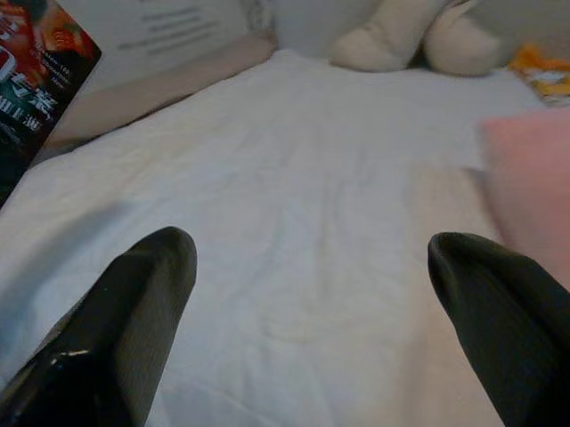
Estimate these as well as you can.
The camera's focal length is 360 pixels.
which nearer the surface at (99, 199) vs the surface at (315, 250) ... the surface at (315, 250)
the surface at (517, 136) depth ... 0.398 meters
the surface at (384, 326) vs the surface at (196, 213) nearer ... the surface at (384, 326)
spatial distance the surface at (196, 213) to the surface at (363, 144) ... 0.322 meters
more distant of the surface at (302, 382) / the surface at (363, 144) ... the surface at (363, 144)
